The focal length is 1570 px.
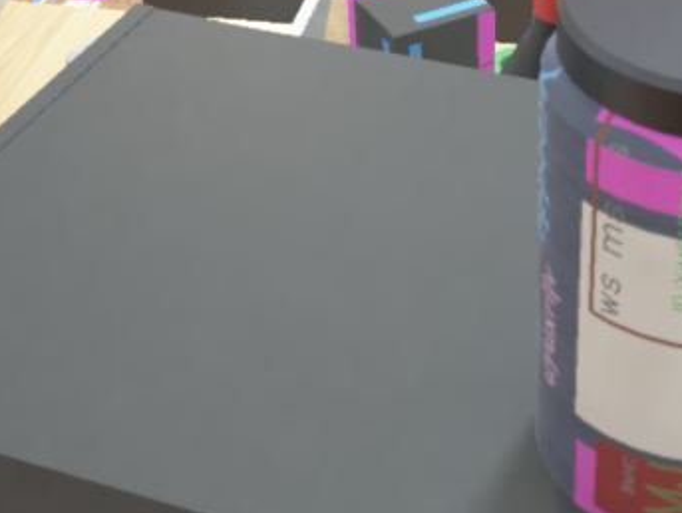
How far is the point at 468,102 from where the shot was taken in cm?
58.2

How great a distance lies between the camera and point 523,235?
517 mm

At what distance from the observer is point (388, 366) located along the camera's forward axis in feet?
1.549

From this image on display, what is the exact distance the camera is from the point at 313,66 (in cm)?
60.8

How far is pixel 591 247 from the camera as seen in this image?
1.188 feet

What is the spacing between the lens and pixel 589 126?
0.346 m
